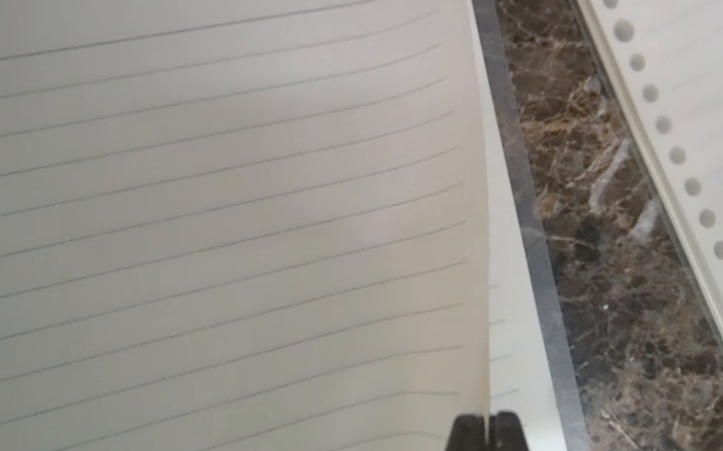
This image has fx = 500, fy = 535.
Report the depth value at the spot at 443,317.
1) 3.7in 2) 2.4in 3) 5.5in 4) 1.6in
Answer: 3
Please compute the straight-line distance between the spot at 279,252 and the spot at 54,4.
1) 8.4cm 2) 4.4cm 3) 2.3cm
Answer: 1
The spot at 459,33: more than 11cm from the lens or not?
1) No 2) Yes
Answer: 2
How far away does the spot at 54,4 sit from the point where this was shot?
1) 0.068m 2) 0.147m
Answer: 2
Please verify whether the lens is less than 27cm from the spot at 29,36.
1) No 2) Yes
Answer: 2
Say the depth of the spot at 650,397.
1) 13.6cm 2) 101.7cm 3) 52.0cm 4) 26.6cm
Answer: 1
